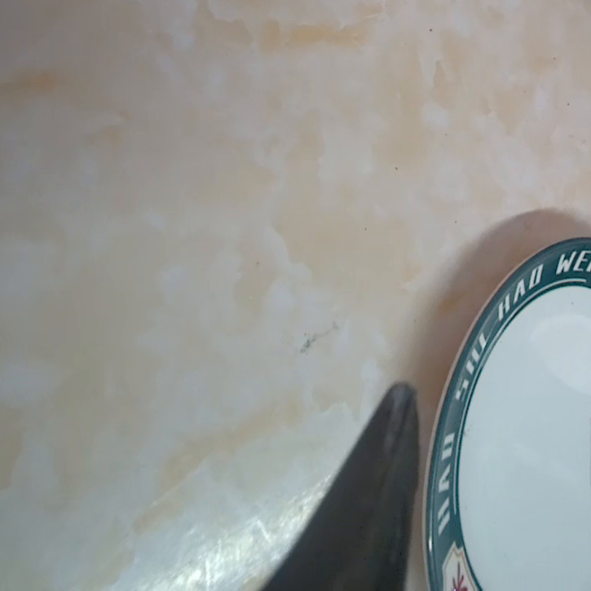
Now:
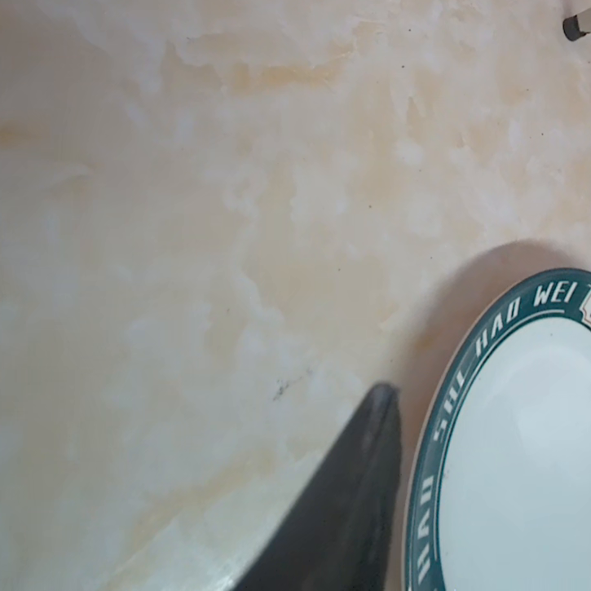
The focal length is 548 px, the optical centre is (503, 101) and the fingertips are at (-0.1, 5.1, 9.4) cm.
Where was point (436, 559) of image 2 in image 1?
[455, 511]
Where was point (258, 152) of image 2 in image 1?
[287, 109]
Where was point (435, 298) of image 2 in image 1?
[459, 261]
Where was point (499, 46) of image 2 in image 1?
[527, 13]
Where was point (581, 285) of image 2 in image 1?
out of view
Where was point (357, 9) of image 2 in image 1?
out of view
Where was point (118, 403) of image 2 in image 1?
[153, 347]
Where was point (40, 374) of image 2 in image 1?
[78, 315]
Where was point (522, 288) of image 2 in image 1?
[545, 256]
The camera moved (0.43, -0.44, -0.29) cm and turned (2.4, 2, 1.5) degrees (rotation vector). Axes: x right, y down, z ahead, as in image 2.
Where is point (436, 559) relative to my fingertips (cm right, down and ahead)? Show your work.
Same point in image 1: (455, 511)
Lens distortion: small
Corrected for the turn = (455, 511) rotated by (-2.4, -2, -1.5) degrees = (445, 551)
Parallax in x = 445 − 436 = 9 px, too small to triangulate
Depth ≈ 23.6 cm
Right of the camera ≈ -2.9 cm
Down from the camera ≈ 18.5 cm
From the fingertips = (right, down, depth) − fingertips = (-2.9, 18.5, 23.6) − (-0.1, 5.1, 9.4) = (-2.8, 13.4, 14.2) cm
Would the fingertips close on that exact spot? no
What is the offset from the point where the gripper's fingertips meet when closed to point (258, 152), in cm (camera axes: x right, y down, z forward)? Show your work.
Same point in image 1: (287, 109)
Lens distortion: small, but non-square pixels can throw off triangulation
Depth ≈ 22.9 cm
Right of the camera = (x − centre x) × depth ÷ focal length = (258 − 503) × 22.9 ÷ 548 = -10.2 cm
Down from the camera = (y − centre y) × depth ÷ focal length = (152 − 101) × 22.9 ÷ 548 = 2.1 cm
From the fingertips = (right, down, depth) − fingertips = (-10.2, 2.1, 22.9) − (-0.1, 5.1, 9.4) = (-10.1, -3.0, 13.5) cm
Would the fingertips close on that exact spot? no
